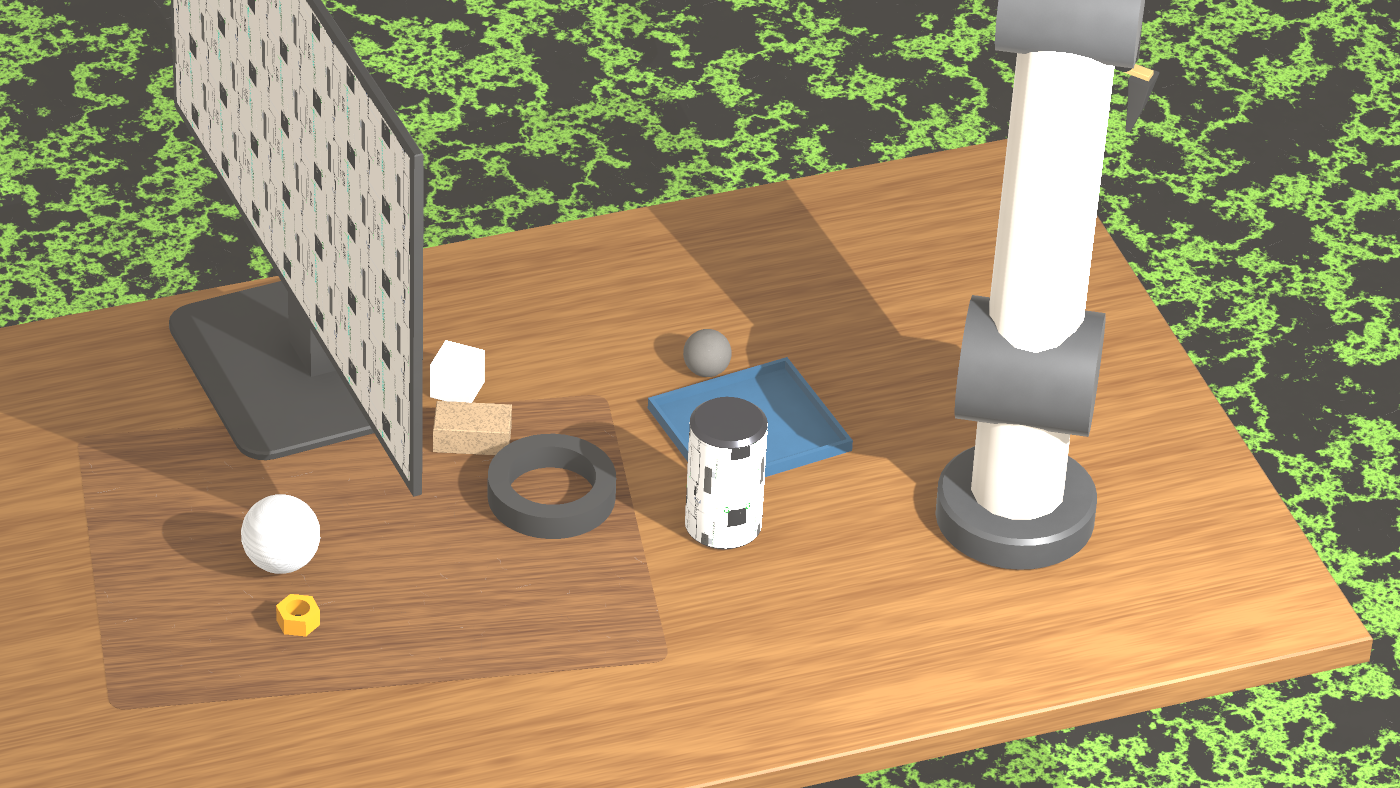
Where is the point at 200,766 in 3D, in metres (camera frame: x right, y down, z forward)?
(-0.405, 0.302, 4.246)

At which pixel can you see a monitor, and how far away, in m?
(315, 228), 4.448 m

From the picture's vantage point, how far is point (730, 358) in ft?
15.205

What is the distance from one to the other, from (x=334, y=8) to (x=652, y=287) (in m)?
1.741

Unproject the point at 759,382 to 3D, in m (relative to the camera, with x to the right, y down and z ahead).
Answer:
(0.053, -0.010, 4.638)

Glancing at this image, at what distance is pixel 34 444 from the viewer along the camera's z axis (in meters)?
4.542

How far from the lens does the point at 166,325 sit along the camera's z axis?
4.673 metres

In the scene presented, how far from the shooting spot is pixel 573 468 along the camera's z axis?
4.539 meters

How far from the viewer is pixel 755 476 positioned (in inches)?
174.29

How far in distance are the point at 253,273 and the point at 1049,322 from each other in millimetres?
1838

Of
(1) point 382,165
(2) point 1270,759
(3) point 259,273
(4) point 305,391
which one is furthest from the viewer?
(3) point 259,273

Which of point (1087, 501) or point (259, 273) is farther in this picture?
point (259, 273)

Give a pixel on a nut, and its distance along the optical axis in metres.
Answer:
(298, 608), 4.384 metres

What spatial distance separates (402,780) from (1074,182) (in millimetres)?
734

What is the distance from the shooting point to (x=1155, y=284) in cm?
604.0

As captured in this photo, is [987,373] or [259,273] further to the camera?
[259,273]

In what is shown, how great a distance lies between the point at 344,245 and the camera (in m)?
4.381

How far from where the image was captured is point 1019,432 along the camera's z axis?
14.436 feet

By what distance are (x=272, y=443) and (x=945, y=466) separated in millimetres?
584
